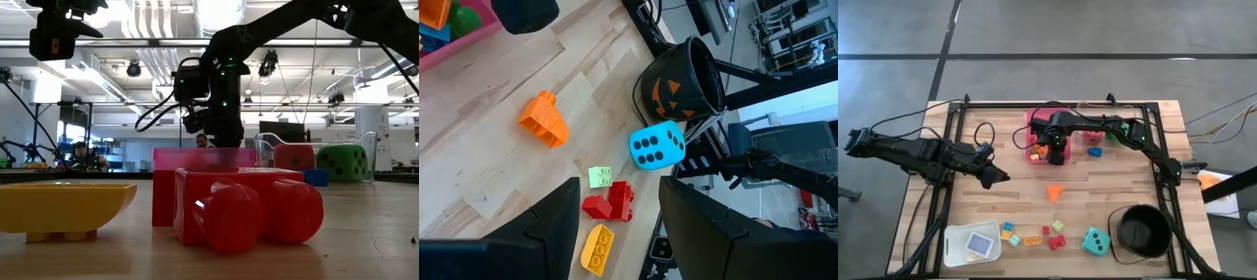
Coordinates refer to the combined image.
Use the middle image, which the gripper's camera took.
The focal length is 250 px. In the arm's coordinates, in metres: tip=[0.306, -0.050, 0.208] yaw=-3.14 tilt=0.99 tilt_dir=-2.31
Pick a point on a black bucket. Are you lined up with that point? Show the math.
Black bucket: pixel (679, 78)
Spot straight below the gripper: (456, 208)
Error right in the image ~ 0.322 m
Error up in the image ~ 0.253 m
Image right, in the arm's axes = (cos(yaw), sin(yaw)) = (cos(-3.14), sin(-3.14)) = (-1.000, -0.002)
Image up, in the arm's axes = (-sin(yaw), cos(yaw)) = (0.002, -1.000)
Move = error right * image right + error up * image up = 0.322 * (-1.000, -0.002) + 0.253 * (0.002, -1.000) = (-0.321, -0.254) m
New position = tip + move = (0.306, -0.050) + (-0.321, -0.254) = (-0.015, -0.304) m
Length of the move = sqrt((-0.321)**2 + (-0.254)**2) = 0.409 m
Lined up (within 0.02 m)? 0.409 >= 0.02, so no
